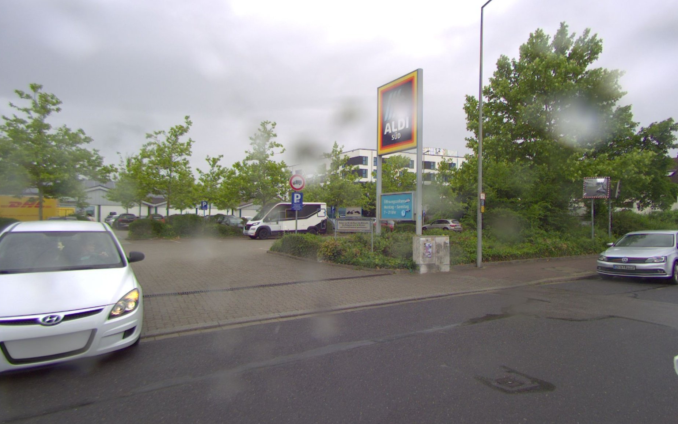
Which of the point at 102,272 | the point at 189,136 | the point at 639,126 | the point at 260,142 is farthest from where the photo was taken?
the point at 260,142

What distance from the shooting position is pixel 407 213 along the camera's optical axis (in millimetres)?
12138

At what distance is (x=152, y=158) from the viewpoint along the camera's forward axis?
81.3 ft

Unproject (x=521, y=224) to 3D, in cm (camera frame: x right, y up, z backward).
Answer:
(810, -54, -1592)

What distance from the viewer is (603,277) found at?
10369 mm

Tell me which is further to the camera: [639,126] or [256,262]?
[639,126]

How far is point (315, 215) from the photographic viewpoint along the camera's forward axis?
1113 inches

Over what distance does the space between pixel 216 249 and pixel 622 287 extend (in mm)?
13252

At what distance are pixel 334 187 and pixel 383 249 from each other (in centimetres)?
2106

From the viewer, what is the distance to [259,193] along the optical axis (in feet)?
96.8

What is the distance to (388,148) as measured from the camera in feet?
42.3

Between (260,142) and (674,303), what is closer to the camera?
(674,303)

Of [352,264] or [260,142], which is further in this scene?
[260,142]

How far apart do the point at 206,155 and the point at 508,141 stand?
34.9m

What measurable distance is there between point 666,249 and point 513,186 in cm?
694

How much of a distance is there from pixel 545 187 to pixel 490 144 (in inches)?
147

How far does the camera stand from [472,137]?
21599mm

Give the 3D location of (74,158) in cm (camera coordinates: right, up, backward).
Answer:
(-1690, 329, -2321)

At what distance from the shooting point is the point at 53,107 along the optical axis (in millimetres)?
23535

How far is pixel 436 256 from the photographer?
10.7 metres

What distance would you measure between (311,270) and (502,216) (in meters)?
9.71

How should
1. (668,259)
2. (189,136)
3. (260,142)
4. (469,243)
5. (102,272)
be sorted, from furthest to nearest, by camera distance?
(260,142) → (189,136) → (469,243) → (668,259) → (102,272)

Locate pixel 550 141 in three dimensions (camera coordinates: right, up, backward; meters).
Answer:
(10.85, 3.47, -18.33)
